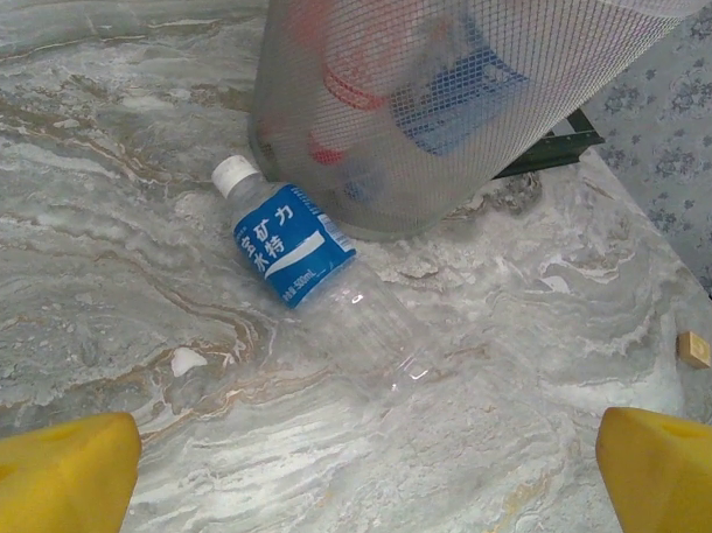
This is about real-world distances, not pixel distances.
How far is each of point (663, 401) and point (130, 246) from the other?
50.8 centimetres

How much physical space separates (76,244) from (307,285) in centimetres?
15.9

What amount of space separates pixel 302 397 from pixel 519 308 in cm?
23.0

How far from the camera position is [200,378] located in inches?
11.81

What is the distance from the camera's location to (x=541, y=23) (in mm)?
208

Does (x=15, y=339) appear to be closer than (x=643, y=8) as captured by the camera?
No

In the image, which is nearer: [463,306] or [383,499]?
[383,499]

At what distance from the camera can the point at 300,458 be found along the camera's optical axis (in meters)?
0.301

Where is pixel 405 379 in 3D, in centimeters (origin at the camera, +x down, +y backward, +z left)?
(8.8, -35.6, -3.9)

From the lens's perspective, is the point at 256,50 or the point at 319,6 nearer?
the point at 319,6

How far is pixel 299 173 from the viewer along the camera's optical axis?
13.86 inches

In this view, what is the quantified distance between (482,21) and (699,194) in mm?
568

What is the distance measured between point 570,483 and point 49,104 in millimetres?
507

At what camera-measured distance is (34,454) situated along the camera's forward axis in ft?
0.237

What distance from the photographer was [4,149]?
12.44 inches

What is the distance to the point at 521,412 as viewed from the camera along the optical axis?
0.383 metres

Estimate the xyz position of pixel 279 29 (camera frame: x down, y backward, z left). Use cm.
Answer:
(-14.8, -28.4, 4.8)

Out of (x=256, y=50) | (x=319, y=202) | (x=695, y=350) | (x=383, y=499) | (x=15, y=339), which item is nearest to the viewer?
(x=15, y=339)

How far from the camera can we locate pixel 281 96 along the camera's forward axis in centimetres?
31.3

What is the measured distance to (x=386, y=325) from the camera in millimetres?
370

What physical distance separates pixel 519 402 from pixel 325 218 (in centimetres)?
22.9

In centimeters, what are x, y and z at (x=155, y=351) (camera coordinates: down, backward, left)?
(5.5, -29.7, 13.0)

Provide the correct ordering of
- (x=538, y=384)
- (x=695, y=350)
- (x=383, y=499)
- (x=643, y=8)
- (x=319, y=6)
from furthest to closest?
(x=695, y=350), (x=538, y=384), (x=383, y=499), (x=319, y=6), (x=643, y=8)
